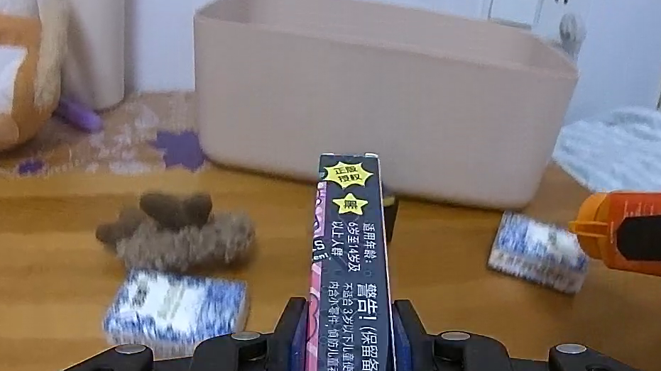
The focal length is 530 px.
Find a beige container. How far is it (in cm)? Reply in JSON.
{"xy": [460, 103], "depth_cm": 35.1}
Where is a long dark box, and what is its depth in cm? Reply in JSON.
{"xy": [350, 350], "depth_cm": 13.0}
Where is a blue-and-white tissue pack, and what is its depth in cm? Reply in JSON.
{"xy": [160, 311], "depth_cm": 24.0}
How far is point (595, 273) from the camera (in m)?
0.347
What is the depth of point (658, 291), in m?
0.332
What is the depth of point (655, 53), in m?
0.738
